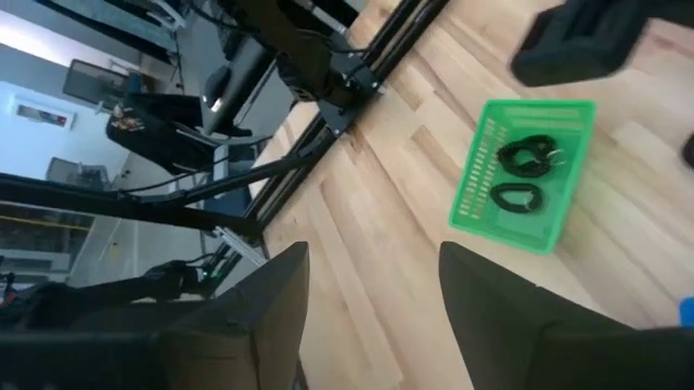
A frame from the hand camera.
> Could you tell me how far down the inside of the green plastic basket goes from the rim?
5.1 cm
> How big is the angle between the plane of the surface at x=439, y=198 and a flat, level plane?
0 degrees
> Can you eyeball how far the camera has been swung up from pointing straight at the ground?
46 degrees
